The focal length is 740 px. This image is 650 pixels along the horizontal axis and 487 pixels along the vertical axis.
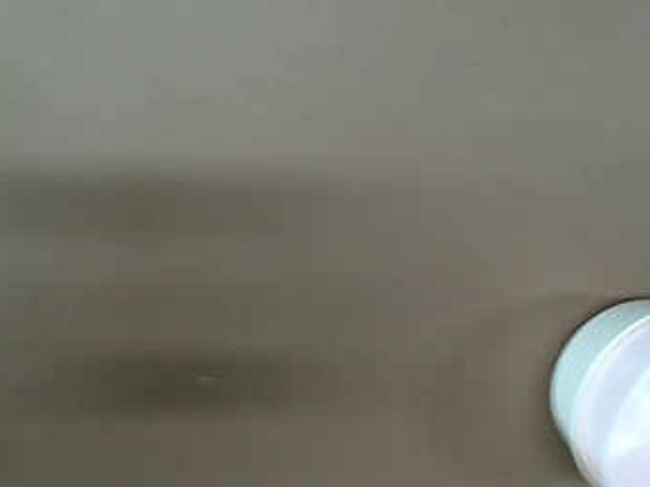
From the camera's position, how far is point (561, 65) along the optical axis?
0.407m

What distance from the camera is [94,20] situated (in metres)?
0.346

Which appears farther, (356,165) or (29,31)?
(356,165)

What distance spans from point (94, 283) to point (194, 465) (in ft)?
0.389

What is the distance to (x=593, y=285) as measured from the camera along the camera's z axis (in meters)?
0.441

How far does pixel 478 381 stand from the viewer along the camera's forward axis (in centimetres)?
43.7

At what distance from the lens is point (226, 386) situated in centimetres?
39.9

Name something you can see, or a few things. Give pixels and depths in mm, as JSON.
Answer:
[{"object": "white wall", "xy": [593, 388], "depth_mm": 408}]

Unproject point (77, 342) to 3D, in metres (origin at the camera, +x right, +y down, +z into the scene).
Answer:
(-0.129, 0.052, 0.374)

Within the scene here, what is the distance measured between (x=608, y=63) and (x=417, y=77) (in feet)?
0.346

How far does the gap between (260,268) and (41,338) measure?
4.73 inches

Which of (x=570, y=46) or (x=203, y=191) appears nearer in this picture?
(x=203, y=191)

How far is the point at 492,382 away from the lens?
43.9cm

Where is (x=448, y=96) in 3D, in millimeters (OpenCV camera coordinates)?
(62, -75, 395)

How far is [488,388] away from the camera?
1.441 ft

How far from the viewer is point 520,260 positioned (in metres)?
0.426

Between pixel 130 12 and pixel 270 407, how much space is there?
0.712ft
